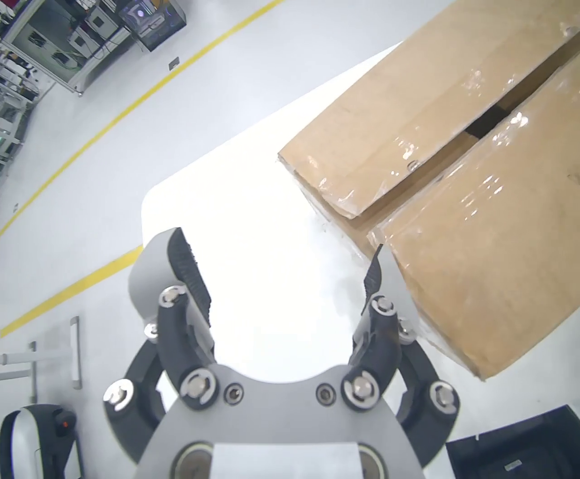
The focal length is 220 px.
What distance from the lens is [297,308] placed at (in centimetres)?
33.9

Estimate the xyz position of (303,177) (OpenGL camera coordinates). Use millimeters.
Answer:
(20, 59, -199)

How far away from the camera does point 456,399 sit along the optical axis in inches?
2.53

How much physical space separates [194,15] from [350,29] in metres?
1.70

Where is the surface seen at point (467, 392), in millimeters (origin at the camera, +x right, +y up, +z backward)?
(225, -182, -241)

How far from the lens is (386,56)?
0.647 feet

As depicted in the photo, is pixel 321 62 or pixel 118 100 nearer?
pixel 321 62

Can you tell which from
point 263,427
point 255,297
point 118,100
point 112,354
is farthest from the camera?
point 118,100

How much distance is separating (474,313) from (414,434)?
0.355ft

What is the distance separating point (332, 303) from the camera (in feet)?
1.06

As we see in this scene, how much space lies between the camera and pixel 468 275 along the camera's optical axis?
13.3cm

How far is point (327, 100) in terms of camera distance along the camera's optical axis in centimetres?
40.4

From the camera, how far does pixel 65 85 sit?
2.26 meters

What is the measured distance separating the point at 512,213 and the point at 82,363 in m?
1.97

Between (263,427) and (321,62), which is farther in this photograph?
(321,62)

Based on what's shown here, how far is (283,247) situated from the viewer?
36.9cm

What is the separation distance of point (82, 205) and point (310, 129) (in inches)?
89.36

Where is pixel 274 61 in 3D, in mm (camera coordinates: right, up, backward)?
(-51, 1171, -1356)

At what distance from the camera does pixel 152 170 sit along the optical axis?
1.50 m

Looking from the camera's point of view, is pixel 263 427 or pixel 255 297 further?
pixel 255 297

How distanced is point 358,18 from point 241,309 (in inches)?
69.98

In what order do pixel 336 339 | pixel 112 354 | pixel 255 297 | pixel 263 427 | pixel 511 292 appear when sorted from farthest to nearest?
pixel 112 354, pixel 255 297, pixel 336 339, pixel 511 292, pixel 263 427

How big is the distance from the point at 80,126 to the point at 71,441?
9.067ft
